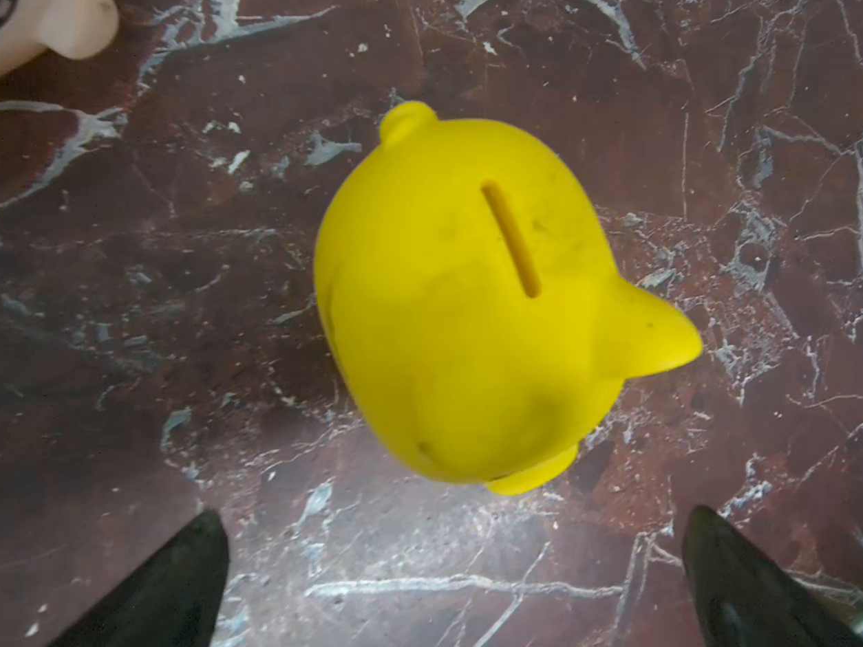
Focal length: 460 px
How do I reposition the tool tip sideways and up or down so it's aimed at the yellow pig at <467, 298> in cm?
0 centimetres right, then 3 centimetres up
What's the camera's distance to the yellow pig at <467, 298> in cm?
12 centimetres
